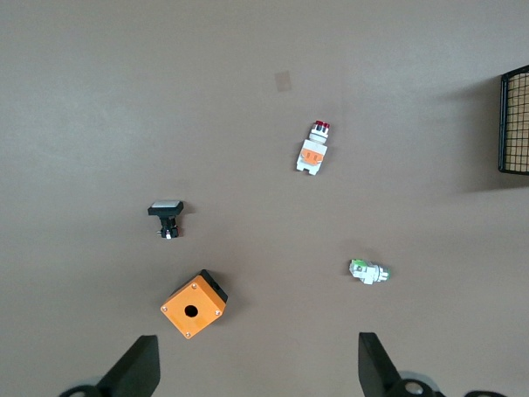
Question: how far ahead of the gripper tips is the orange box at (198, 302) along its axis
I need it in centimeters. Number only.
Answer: 37.2

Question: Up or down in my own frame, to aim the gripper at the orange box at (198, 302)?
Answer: down

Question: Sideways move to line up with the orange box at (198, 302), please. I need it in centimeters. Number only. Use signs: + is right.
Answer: -12.5

